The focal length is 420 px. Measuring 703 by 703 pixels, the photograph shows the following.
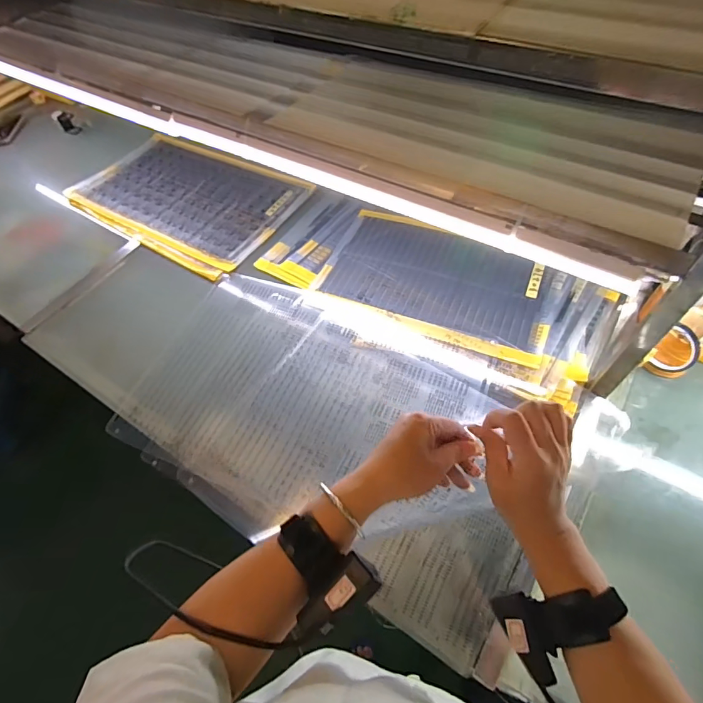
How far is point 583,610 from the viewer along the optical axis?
34.4cm

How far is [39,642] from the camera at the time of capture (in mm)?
1336

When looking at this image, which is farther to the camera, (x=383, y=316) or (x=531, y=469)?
(x=383, y=316)

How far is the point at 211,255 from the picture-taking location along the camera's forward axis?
1.02 m

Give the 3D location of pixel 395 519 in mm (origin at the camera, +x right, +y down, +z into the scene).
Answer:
(49, 185, 461)

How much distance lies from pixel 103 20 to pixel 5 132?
0.64 meters

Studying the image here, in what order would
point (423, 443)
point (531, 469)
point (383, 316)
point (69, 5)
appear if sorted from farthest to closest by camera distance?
point (69, 5)
point (383, 316)
point (423, 443)
point (531, 469)

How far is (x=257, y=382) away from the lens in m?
0.81

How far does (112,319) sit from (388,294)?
0.61 m

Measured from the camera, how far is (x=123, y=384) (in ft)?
2.67

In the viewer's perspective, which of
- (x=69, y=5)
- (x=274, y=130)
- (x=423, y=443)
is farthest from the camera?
(x=69, y=5)

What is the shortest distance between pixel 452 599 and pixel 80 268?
107.7cm

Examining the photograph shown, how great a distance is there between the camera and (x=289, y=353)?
84.6 centimetres

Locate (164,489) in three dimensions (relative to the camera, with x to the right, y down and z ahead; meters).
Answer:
(-0.740, 0.546, 1.649)

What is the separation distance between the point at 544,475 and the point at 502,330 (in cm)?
51.1

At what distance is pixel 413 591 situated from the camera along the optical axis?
608 millimetres

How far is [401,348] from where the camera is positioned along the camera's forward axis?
827 millimetres

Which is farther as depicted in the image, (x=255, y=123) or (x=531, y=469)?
(x=255, y=123)

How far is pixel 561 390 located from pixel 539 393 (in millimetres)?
51

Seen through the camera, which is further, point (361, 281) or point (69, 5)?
point (69, 5)

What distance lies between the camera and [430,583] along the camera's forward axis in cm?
61.3

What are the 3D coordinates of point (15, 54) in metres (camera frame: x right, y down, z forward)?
(-1.026, -0.909, 1.275)

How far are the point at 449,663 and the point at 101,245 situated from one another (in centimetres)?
113.7
